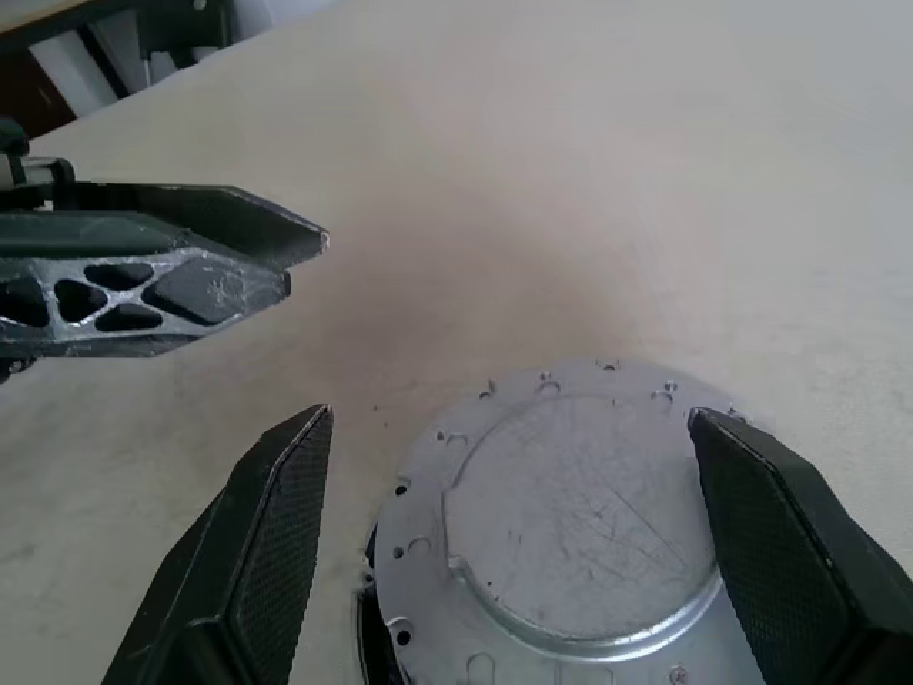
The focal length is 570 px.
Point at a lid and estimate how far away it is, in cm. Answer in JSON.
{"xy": [571, 528], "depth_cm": 9.1}
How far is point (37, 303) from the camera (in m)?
0.090
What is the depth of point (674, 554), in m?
0.086
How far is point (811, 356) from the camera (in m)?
0.148
